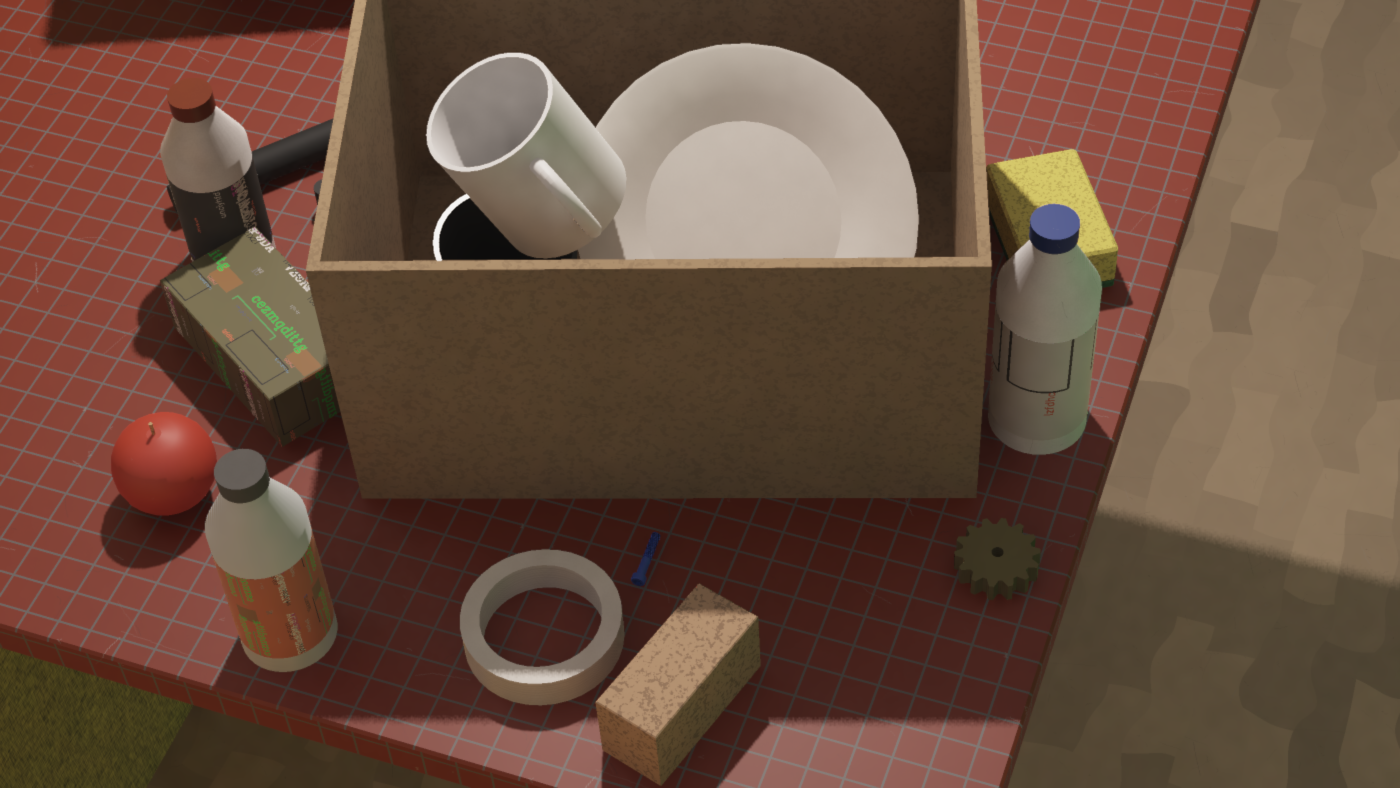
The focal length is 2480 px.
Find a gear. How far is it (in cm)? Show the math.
Position in the image: (997, 559)
Endpoints: (954, 559), (1039, 559)
Size in the image = 1039 − 954 = 85 px
Physical size ≈ 5.3 cm
Depth = focal length × physical size ÷ size in the image = 2480 × 5.3 ÷ 85 = 154.6 cm
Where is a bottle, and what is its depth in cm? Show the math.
Position in the image: (210, 171)
Endpoints: (168, 179), (252, 157)
Size in the image = √((252 − 168)² + (179 − 157)²) = 87 px
Physical size ≈ 5.7 cm
Depth = focal length × physical size ÷ size in the image = 2480 × 5.7 ÷ 87 = 162.5 cm
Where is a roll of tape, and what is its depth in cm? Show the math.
Position in the image: (556, 676)
Endpoints: (462, 638), (622, 616)
Size in the image = √((622 − 462)² + (638 − 616)²) = 162 px
Physical size ≈ 9.9 cm
Depth = focal length × physical size ÷ size in the image = 2480 × 9.9 ÷ 162 = 151.6 cm
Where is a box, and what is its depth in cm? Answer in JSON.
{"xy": [256, 332], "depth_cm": 165.1}
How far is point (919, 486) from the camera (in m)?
1.59
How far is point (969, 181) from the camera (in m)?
1.53
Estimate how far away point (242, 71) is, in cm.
189.1
